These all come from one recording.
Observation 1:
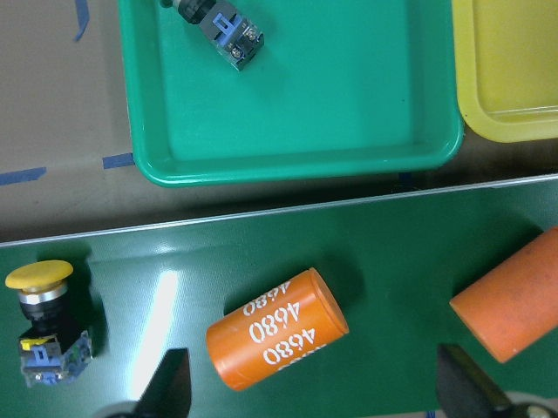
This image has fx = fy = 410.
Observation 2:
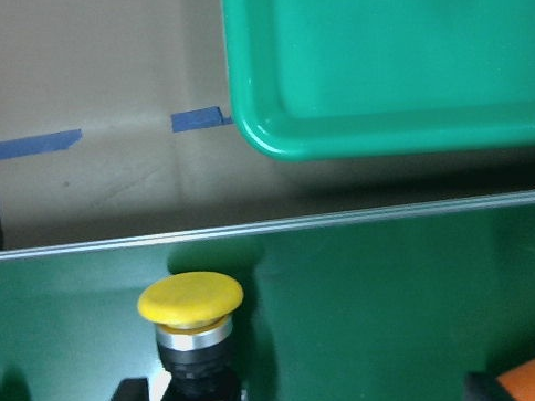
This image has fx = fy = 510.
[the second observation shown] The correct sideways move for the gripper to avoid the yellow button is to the right.
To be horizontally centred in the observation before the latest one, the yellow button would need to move right.
